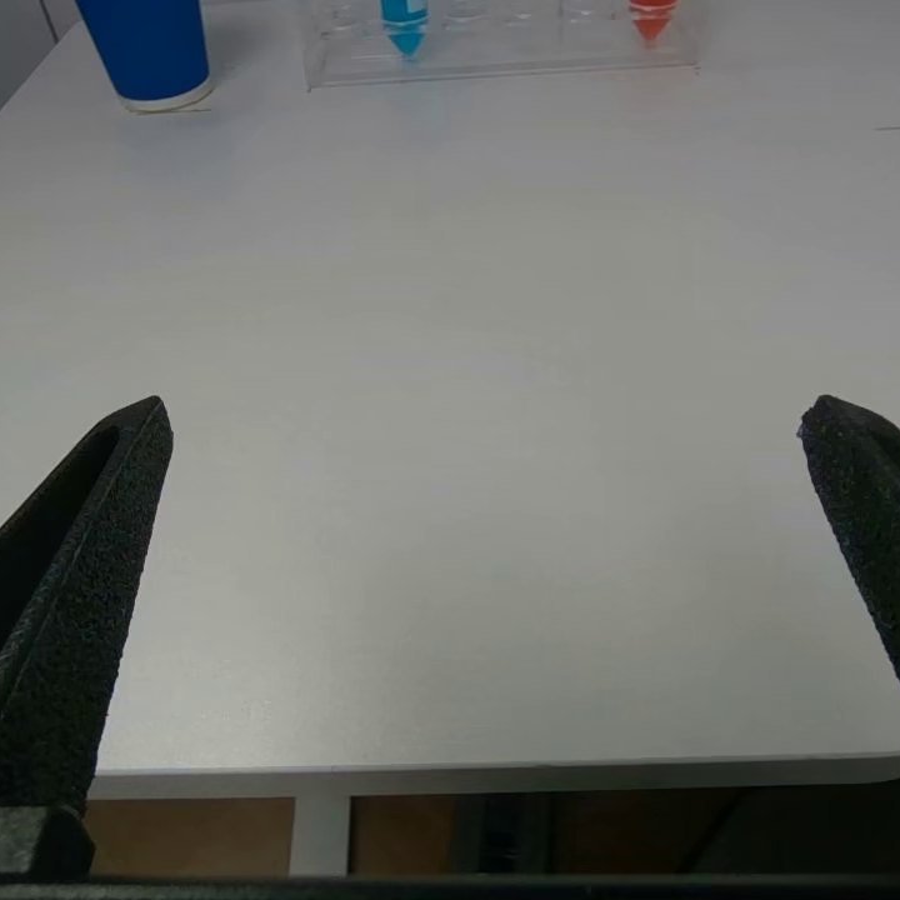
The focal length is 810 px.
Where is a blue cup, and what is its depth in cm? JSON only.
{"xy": [139, 64], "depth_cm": 47.4}
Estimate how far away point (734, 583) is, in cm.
23.5
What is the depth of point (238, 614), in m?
0.24
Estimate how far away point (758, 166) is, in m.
0.40
